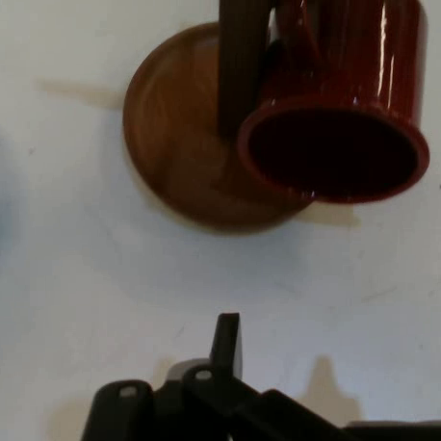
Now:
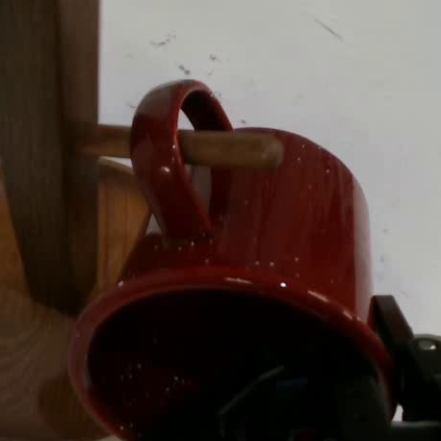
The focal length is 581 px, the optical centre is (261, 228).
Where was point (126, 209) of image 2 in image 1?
hidden
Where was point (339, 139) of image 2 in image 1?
out of view
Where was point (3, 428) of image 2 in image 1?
[222, 216]
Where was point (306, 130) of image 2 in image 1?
out of view
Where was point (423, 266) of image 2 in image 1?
out of view
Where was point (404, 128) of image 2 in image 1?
out of view
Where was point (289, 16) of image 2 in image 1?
out of view
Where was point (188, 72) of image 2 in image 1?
out of view
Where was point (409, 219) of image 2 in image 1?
out of view
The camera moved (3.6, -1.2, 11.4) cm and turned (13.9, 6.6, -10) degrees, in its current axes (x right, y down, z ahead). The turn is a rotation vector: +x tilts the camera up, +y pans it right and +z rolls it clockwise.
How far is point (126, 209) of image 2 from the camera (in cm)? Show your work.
In image 1: hidden, so can't triangulate
Estimated depth: about 32.3 cm
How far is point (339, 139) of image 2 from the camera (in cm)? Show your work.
In image 1: out of view, so can't triangulate
Estimated depth: about 39.8 cm
